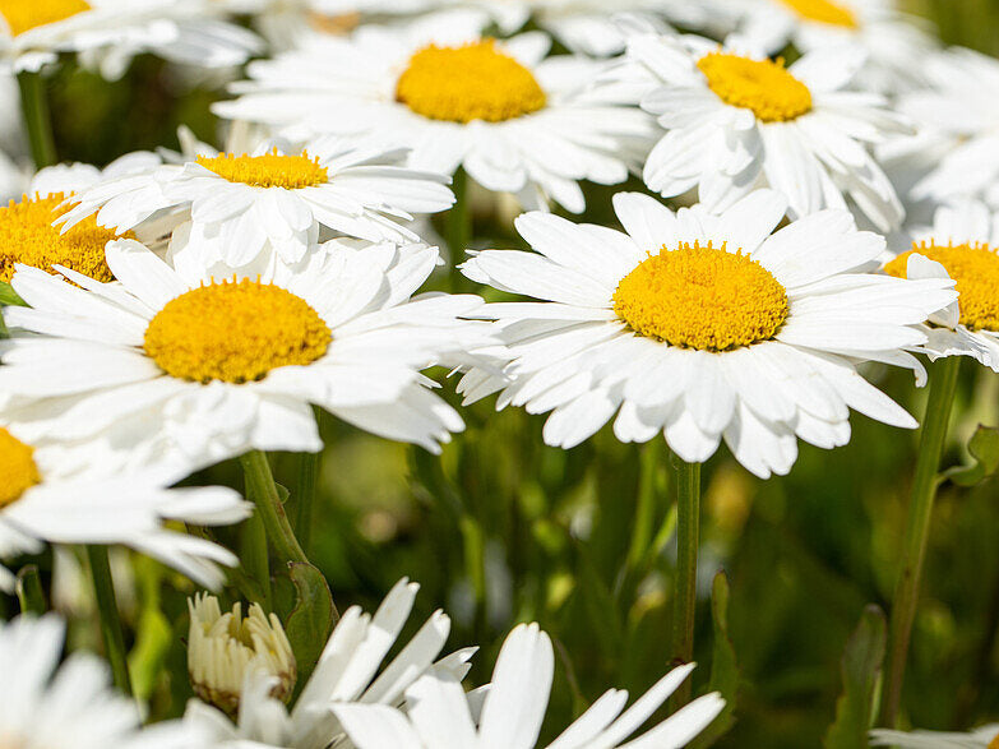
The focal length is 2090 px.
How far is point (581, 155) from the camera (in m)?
0.39
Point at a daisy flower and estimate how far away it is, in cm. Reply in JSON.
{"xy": [703, 329], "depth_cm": 31.7}
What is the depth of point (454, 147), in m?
0.38
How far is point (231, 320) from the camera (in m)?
0.30
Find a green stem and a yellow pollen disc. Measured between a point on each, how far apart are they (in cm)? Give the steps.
Green stem: at (917, 527), depth ≈ 35.8 cm
Yellow pollen disc: at (235, 332), depth ≈ 30.2 cm
Gap across the image ≈ 11.0 cm
Depth gap = 35.8 - 30.2 = 5.6 cm
Distance = sqrt(gap across the image^2 + depth gap^2) = sqrt(11.0^2 + 5.6^2) = 12.3 cm
